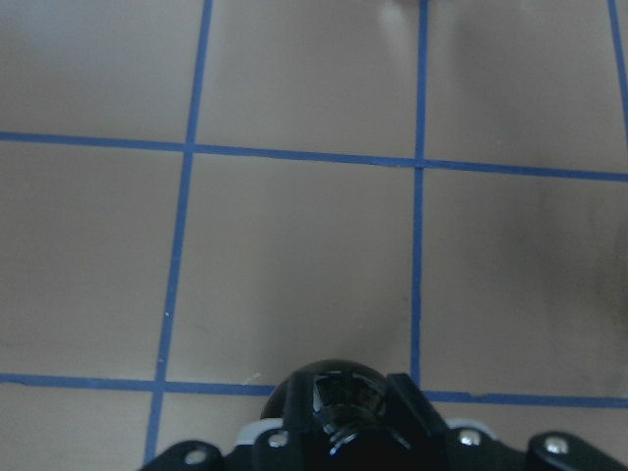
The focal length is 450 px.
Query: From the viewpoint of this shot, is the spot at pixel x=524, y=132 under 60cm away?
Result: yes
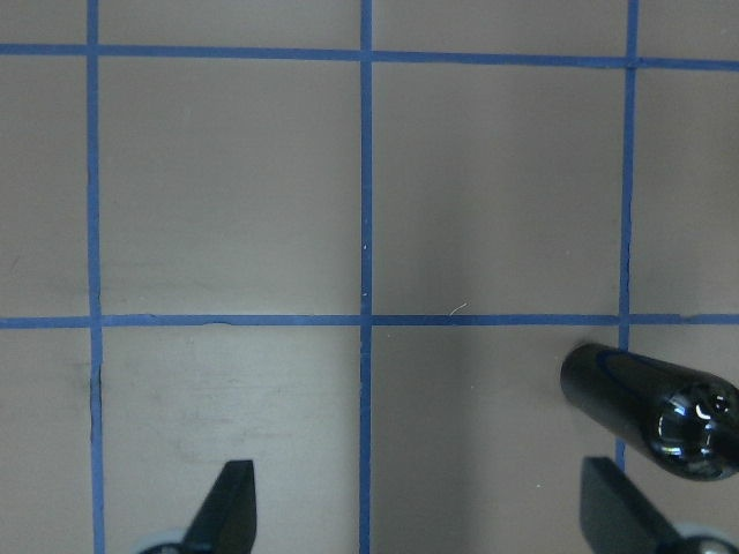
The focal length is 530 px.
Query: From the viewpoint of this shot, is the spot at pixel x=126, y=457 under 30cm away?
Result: no
